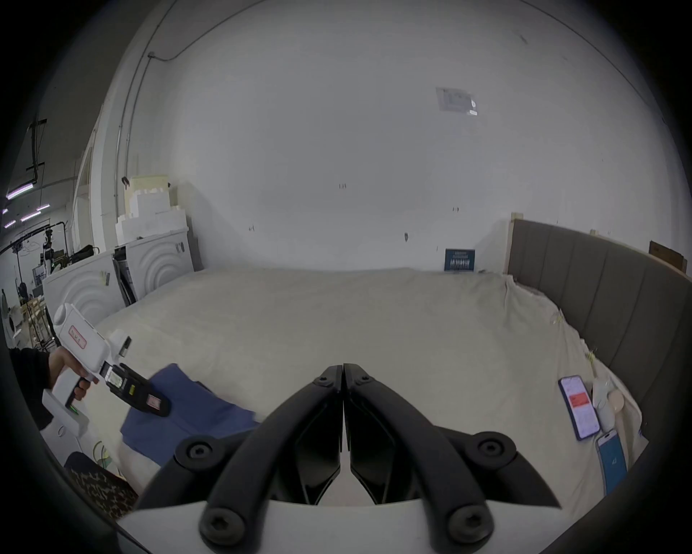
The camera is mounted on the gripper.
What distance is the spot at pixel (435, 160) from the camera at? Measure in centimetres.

89.0 cm

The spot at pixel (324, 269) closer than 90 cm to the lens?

No

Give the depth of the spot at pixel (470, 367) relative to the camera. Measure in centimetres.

37.0 cm

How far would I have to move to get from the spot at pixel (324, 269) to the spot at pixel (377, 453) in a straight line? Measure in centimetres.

117.7 cm

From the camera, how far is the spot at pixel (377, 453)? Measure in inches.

2.5 in

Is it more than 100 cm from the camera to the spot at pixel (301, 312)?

No

